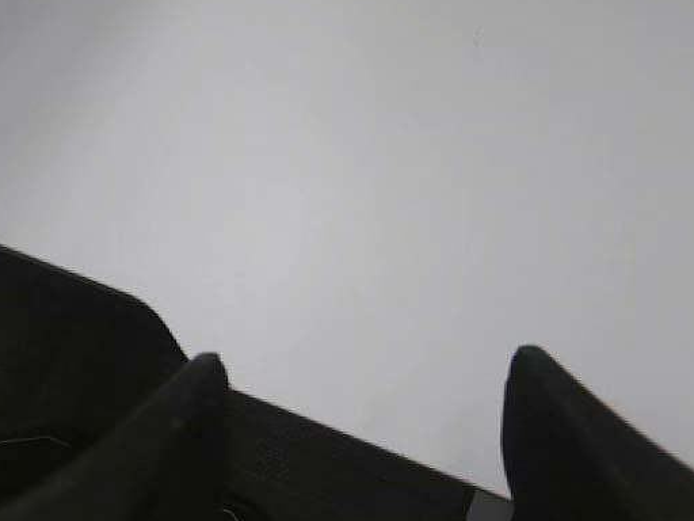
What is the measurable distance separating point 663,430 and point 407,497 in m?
0.72

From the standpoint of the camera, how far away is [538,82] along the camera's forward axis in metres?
0.37

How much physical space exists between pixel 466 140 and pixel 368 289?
3.98 inches

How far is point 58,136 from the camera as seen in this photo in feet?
1.19

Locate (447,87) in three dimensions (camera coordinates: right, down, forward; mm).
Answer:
(57, -97, 370)

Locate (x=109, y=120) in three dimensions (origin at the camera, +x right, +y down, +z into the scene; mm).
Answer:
(-127, -75, 365)

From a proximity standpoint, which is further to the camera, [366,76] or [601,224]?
[366,76]

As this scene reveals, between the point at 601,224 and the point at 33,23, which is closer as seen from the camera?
the point at 601,224

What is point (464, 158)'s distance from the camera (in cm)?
35.4

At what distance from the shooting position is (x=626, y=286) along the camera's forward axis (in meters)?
0.33

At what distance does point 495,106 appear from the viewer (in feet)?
1.20

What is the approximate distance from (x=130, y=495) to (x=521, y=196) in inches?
11.76

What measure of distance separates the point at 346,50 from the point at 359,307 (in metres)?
0.15

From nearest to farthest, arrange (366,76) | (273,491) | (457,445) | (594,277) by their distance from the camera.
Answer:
(457,445), (594,277), (366,76), (273,491)

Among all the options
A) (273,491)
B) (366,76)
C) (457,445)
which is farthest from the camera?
(273,491)

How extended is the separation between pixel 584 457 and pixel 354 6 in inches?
13.98

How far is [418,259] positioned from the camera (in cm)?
33.3

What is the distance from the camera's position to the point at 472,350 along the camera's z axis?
1.038 ft

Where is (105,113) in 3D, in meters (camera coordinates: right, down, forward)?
(-0.130, -0.079, 0.367)

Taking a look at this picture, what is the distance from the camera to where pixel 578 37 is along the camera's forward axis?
382mm

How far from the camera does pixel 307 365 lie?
0.32 metres

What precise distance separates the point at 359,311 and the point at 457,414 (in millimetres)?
67

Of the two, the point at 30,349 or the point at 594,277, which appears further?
the point at 30,349
